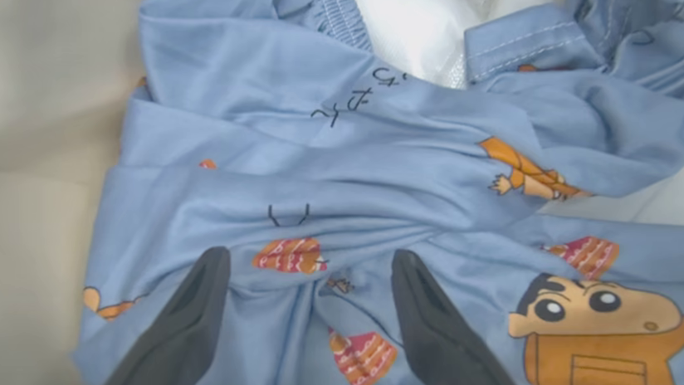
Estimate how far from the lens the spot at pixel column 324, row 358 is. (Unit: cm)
The camera is 11.9 cm from the spot at pixel column 324, row 358.
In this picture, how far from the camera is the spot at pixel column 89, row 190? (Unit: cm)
The spot at pixel column 89, row 190 sits about 15.5 cm away.
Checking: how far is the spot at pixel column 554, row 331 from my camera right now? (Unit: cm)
The camera is 12.4 cm from the spot at pixel column 554, row 331.
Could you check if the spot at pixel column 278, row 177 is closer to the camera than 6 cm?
nope
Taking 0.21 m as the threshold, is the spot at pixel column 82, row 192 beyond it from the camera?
nope
